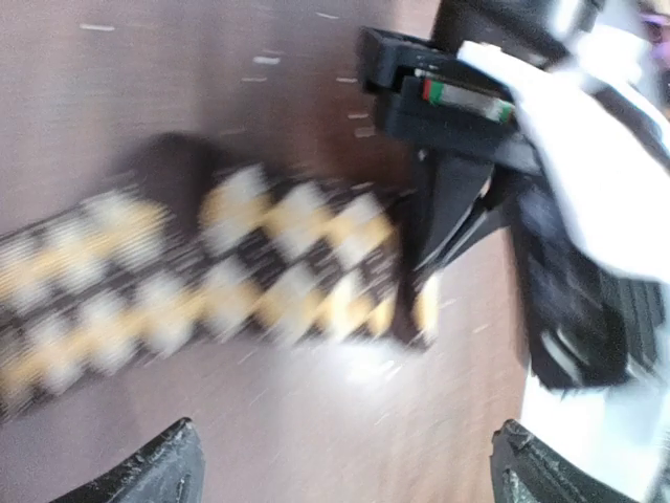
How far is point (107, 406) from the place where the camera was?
141mm

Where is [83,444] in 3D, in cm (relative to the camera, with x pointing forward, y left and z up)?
(13.6, 14.0, -9.7)

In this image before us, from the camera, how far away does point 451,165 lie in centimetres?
11.6

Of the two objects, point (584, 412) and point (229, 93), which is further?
point (584, 412)

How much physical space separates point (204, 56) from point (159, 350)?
145 millimetres

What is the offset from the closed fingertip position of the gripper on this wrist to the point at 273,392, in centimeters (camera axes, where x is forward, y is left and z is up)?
(7.6, 3.7, -1.3)

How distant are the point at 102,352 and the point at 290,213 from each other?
0.381 feet

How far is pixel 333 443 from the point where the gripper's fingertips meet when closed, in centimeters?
10.2

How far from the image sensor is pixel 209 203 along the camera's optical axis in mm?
153

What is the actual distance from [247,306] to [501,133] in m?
0.130

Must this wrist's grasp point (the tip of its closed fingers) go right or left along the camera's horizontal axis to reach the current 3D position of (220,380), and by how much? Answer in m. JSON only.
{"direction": "left", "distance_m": 0.062}

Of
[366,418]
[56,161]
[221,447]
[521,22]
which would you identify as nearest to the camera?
[521,22]

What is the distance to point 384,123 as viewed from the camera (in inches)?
4.15

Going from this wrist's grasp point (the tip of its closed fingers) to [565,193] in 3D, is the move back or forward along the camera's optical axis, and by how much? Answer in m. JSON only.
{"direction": "back", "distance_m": 0.039}

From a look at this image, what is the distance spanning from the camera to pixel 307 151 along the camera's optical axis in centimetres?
16.5

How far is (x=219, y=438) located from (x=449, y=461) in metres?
0.155

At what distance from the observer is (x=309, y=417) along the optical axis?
0.176m

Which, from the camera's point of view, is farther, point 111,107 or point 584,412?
point 584,412

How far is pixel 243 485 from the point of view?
0.166m

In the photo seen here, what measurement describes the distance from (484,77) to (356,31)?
0.109 m

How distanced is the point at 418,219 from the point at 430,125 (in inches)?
2.78

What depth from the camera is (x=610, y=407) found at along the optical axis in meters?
0.281

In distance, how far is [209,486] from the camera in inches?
6.31

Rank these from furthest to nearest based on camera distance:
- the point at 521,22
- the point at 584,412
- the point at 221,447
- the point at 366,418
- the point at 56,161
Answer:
the point at 584,412, the point at 366,418, the point at 221,447, the point at 56,161, the point at 521,22

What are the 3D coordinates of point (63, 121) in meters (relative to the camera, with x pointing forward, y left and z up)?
(0.124, 0.136, 0.068)

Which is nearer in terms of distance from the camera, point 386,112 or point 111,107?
point 386,112

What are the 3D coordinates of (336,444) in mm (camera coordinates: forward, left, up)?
(183, 4, -104)
